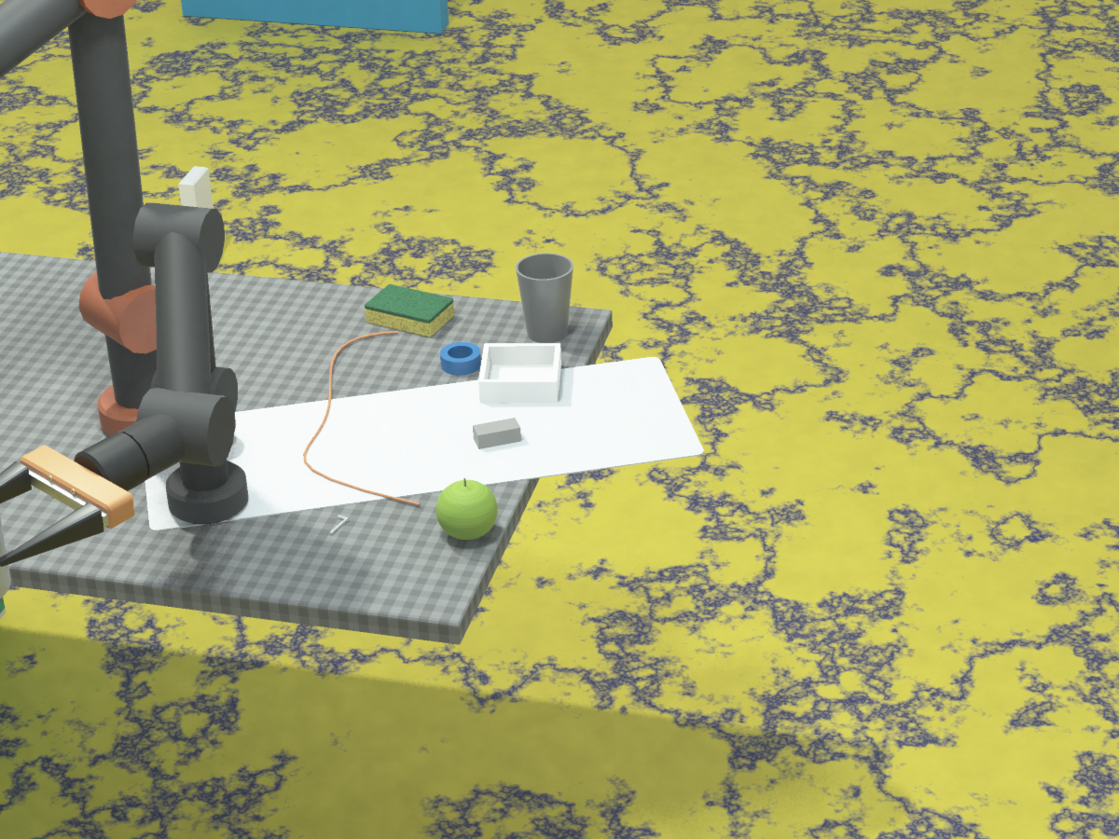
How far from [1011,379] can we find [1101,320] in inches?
11.14

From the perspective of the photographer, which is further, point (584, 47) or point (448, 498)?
point (584, 47)

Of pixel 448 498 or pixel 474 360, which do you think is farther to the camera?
pixel 474 360

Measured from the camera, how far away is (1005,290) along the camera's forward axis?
440.7cm

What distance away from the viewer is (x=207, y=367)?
7.796 ft

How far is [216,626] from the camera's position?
141.32 inches

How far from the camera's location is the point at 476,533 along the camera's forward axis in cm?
260.4

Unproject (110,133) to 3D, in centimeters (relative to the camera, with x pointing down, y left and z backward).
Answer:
(-32.1, 50.4, -264.2)

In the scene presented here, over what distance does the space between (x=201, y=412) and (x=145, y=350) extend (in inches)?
19.75

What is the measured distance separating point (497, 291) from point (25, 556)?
237.7cm

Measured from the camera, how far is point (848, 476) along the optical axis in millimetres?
3885

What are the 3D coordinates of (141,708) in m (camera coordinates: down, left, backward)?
(0.420, 0.609, -3.427)

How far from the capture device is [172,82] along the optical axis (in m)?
5.374

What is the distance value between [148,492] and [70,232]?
2128 mm

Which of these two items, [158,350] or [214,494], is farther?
[214,494]

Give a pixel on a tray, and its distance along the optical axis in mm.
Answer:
(520, 373), 2927 mm

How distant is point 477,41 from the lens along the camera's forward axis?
551.9 centimetres

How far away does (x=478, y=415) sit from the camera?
9.355ft
